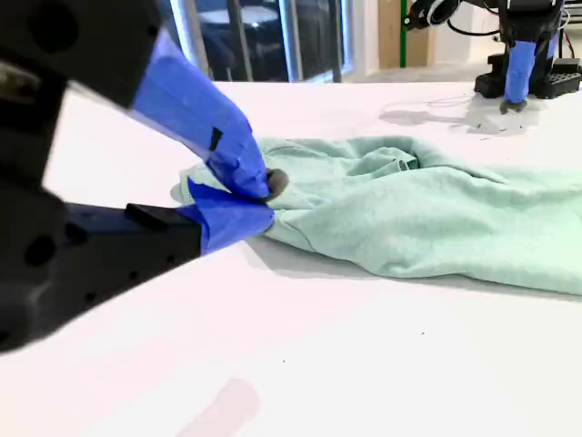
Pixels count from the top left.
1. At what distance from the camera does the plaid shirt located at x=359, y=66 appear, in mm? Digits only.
plaid shirt not visible
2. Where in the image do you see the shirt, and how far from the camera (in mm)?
x=436, y=219, 122 mm
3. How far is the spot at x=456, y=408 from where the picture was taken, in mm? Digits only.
77
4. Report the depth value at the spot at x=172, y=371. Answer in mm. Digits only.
95
